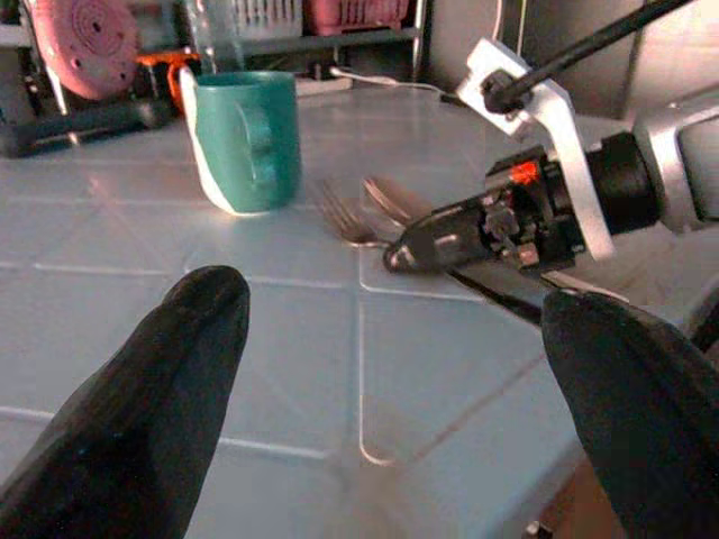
Figure out whether the spot at <471, 419> or the mug @ <242, 139> is nearer the camera. Answer in a sentence.
Pretty sure it's the spot at <471, 419>.
Figure out whether the spot at <224, 28> or the spot at <656, 322> is nearer the camera. Answer in a sentence.
Pretty sure it's the spot at <656, 322>.
Figure out whether the spot at <255, 220> or the spot at <220, 422> is nearer the camera. Answer in a sentence.
Pretty sure it's the spot at <220, 422>.
Figure out whether the spot at <566, 294> or the spot at <223, 136> is nearer the camera. Answer in a sentence.
Pretty sure it's the spot at <566, 294>.
